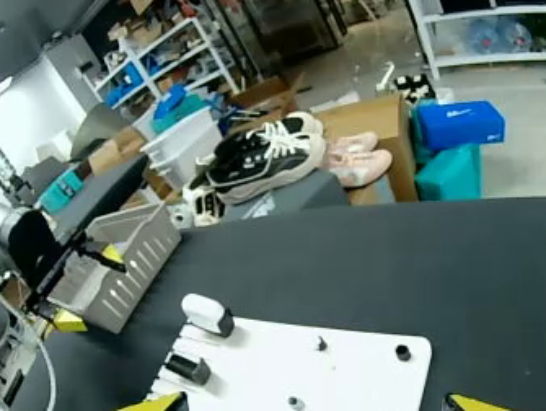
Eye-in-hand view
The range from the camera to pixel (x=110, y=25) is 4.20 m.
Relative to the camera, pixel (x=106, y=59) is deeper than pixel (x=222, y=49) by 0.89 m.
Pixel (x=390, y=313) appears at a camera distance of 0.29 m.
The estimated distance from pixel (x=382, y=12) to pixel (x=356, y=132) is 5.15 m.
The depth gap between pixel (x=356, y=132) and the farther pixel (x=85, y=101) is 3.44 m.
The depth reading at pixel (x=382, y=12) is 5.01 m.
